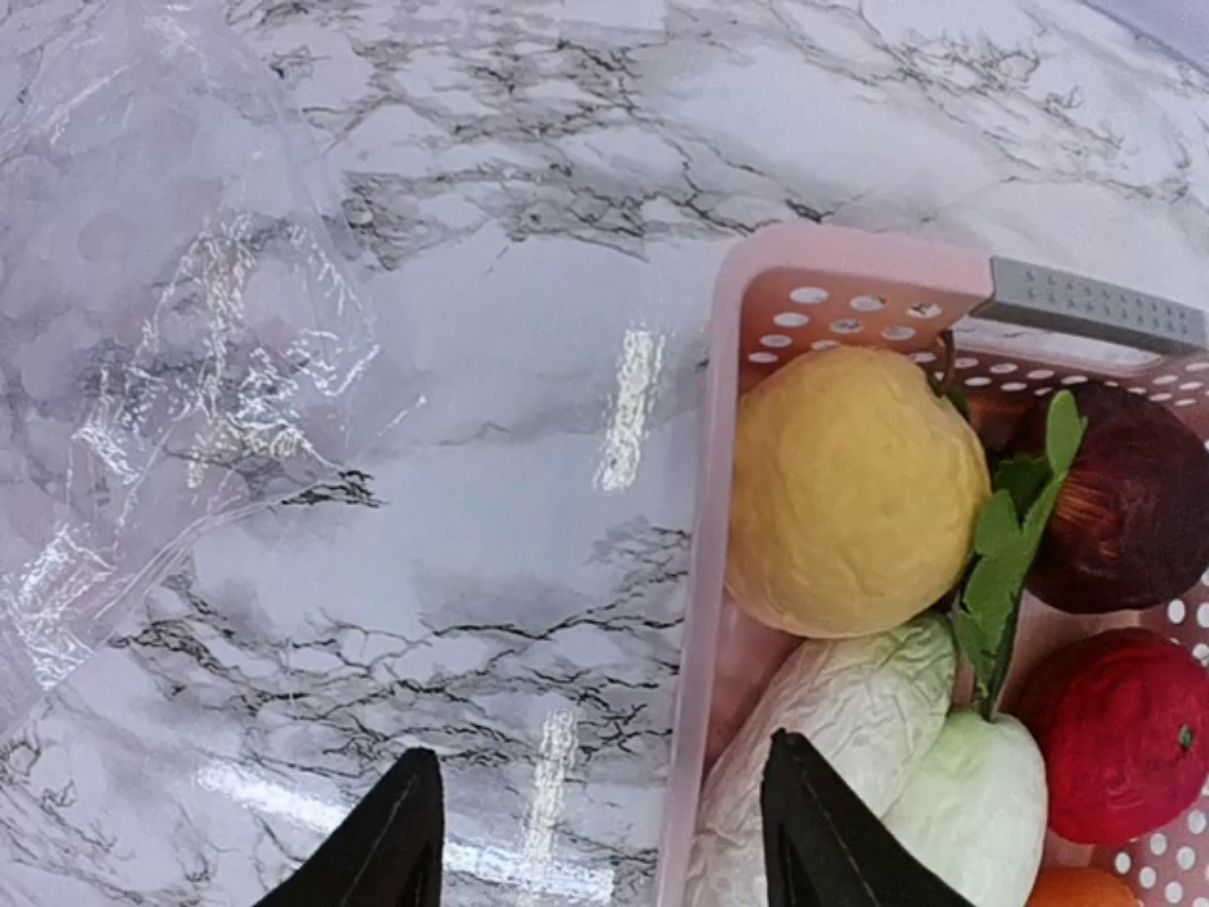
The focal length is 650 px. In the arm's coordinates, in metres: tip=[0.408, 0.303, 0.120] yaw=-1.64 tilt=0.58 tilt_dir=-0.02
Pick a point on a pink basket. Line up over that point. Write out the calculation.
Pink basket: at (803, 288)
Where the gripper would land: (605, 654)
Error right in the image ~ 0.046 m
Error up in the image ~ 0.090 m
Image right, in the arm's axes = (cos(yaw), sin(yaw)) = (cos(-1.64), sin(-1.64)) = (-0.069, -0.998)
Image up, in the arm's axes = (-sin(yaw), cos(yaw)) = (0.998, -0.069)
Move = error right * image right + error up * image up = 0.046 * (-0.069, -0.998) + 0.090 * (0.998, -0.069) = (0.087, -0.052) m
Target = tip + move = (0.408, 0.303) + (0.087, -0.052) = (0.495, 0.251) m
Length of the move = sqrt(0.087**2 + (-0.052)**2) = 0.101 m
Already lined up (within 0.02 m)? 0.101 >= 0.02, so no
